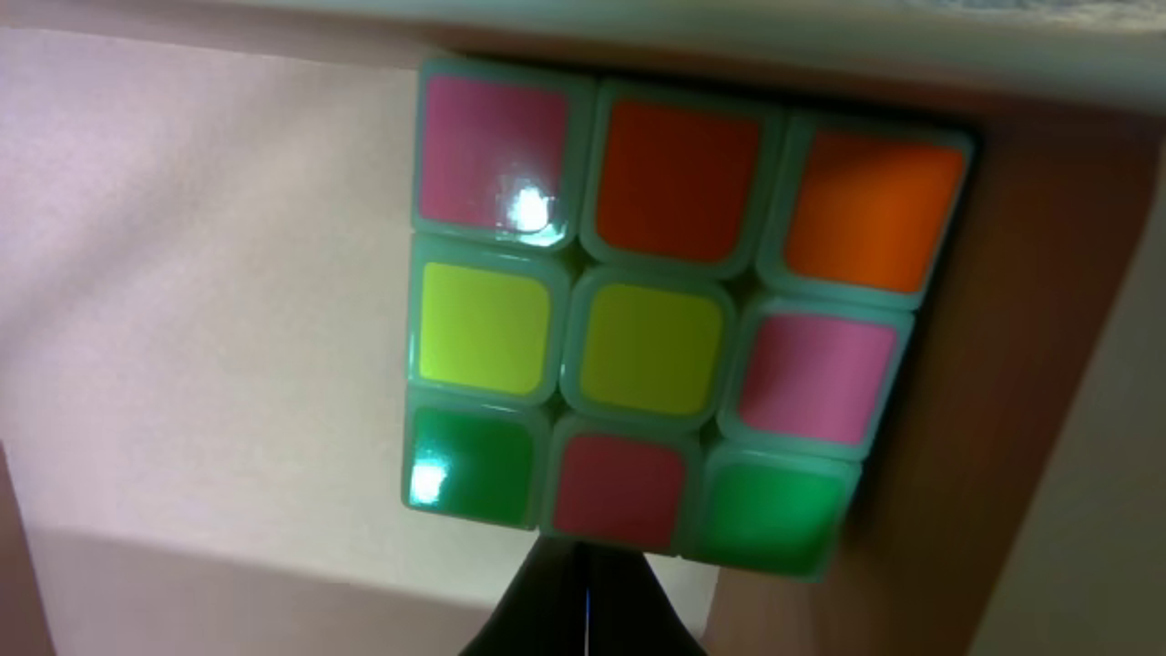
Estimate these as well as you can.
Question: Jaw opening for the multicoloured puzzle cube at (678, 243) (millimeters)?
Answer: 55 mm.

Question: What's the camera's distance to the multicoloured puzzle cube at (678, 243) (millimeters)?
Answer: 61 mm.

